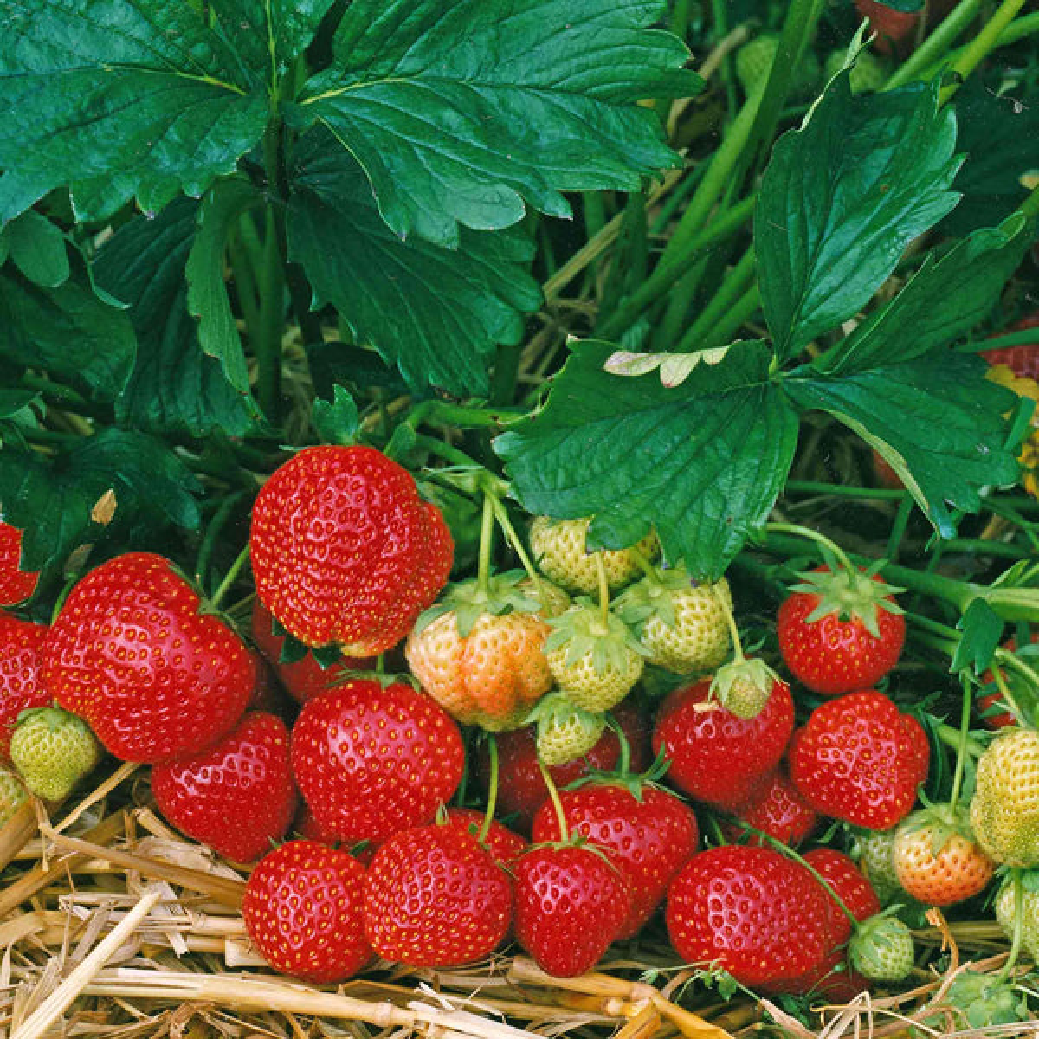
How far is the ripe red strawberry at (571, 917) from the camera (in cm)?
74.4
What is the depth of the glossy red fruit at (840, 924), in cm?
76.5
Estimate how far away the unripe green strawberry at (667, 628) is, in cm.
75.0
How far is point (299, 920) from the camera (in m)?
0.751
